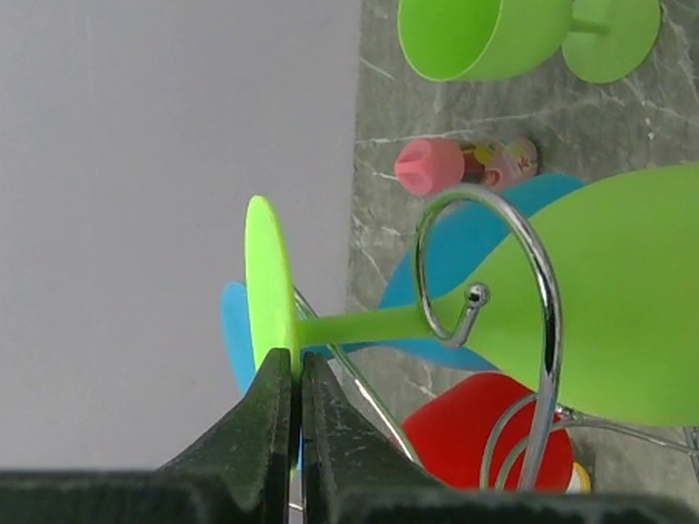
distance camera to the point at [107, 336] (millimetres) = 595
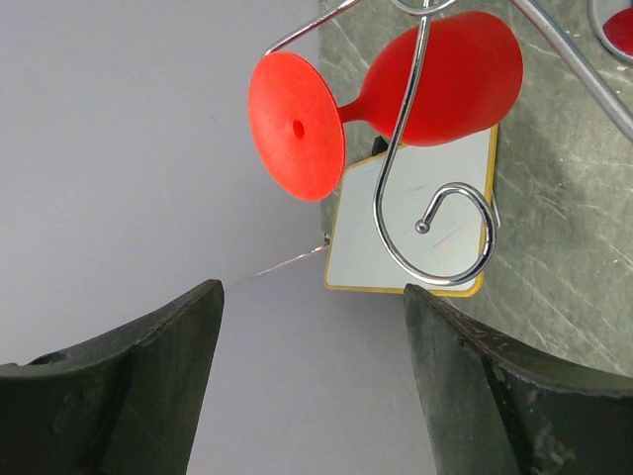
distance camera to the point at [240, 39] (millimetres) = 586
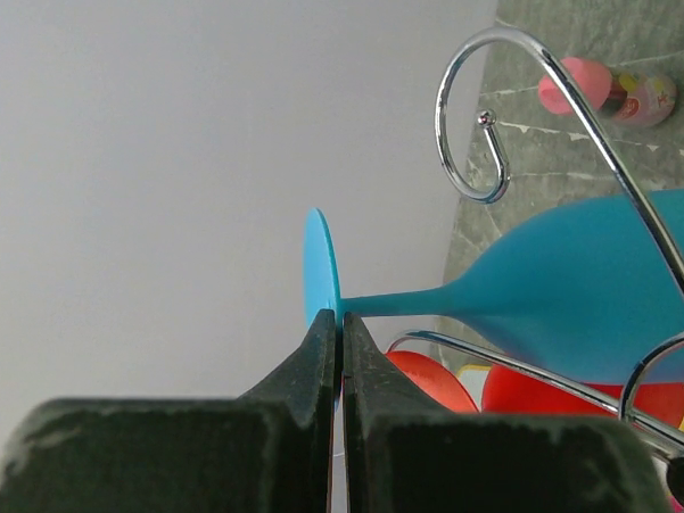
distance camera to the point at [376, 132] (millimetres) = 560
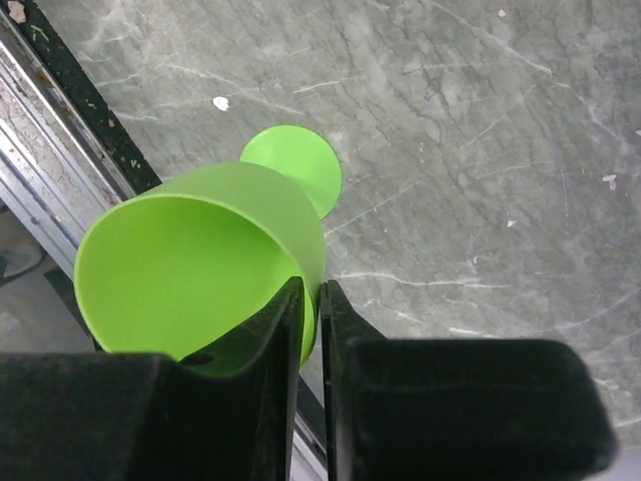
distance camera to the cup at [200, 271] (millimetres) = 182
